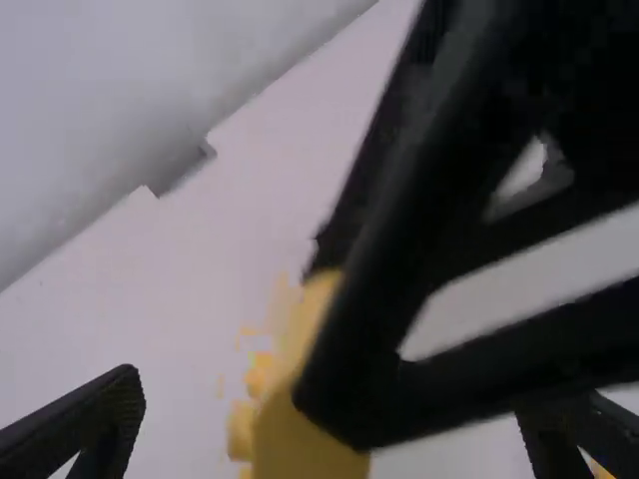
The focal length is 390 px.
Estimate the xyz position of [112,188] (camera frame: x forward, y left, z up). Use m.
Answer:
(0.358, 0.200, 0.051)

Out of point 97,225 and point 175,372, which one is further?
point 97,225

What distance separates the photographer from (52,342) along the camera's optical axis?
290mm

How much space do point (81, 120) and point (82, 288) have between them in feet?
0.440

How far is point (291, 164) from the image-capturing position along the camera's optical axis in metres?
0.328

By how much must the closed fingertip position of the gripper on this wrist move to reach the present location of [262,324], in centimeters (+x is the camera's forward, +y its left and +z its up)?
(17.0, 4.5, -2.1)

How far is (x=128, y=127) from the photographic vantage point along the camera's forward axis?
1.097ft

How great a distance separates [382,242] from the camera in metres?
0.045

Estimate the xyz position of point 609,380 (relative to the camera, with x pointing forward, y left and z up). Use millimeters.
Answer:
(48, -35, -17)

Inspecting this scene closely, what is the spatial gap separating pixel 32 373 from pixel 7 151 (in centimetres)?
16.5

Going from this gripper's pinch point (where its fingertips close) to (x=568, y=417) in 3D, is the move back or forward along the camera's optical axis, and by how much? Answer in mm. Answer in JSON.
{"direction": "back", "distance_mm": 20}

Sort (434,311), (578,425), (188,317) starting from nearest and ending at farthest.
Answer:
(578,425), (434,311), (188,317)

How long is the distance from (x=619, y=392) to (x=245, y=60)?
38.4 centimetres

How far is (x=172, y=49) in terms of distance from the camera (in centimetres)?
31.9

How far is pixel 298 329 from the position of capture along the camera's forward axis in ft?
0.224

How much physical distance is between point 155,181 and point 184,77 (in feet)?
0.313

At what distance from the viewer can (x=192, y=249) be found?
0.306 m

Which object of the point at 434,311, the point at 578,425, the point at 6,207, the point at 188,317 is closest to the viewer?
the point at 578,425

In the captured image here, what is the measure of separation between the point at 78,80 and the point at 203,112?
108mm

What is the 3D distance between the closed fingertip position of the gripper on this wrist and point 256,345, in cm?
17.4

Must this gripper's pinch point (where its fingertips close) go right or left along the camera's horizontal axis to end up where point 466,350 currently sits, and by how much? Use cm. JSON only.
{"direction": "right", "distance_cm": 1.8}

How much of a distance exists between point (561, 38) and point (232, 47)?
37.7cm

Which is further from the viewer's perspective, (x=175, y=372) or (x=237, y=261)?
(x=237, y=261)

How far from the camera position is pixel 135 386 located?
0.301 ft

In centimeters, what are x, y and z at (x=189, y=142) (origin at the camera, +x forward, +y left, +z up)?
(38.3, 13.7, 10.0)

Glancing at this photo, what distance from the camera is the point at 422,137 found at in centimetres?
4.0

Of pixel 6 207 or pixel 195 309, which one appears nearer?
pixel 195 309
